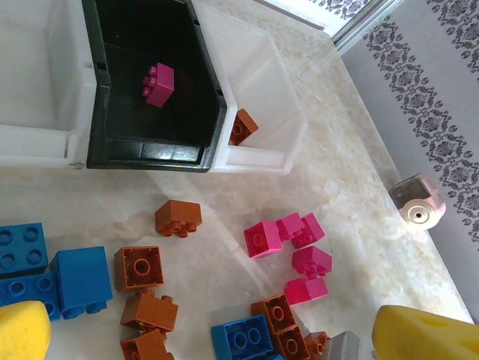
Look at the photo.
(1) I need to know whether the orange lego at <177, 217> is less than 500 millimeters from the hand's fingertips.
[A] Yes
[B] No
Solution: A
(2) Report the distance the pink brick at <262, 238> lies ahead of the fingertips along the gripper's heading.
[A] 119 millimeters
[B] 216 millimeters
Solution: B
(3) depth of the white bin at <23, 79>
[A] 286 millimeters
[B] 471 millimeters
Solution: A
(4) Shift needed to aim at the black container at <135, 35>, excluding any forward motion?
[A] 83 millimeters left, 80 millimeters down
[B] 83 millimeters right, 80 millimeters up
[C] 83 millimeters right, 80 millimeters down
[D] 83 millimeters left, 80 millimeters up
Solution: D
(5) how far to the blue brick at <240, 340> from gripper tips in each direction
[A] 26 millimeters right, 159 millimeters down, 131 millimeters forward
[B] 26 millimeters left, 159 millimeters down, 131 millimeters forward
[C] 26 millimeters left, 159 millimeters up, 131 millimeters forward
[D] 26 millimeters right, 159 millimeters up, 131 millimeters forward
Solution: A
(6) Do we move right or left to line up with the white bin at <23, 79>?
[A] right
[B] left
Solution: B
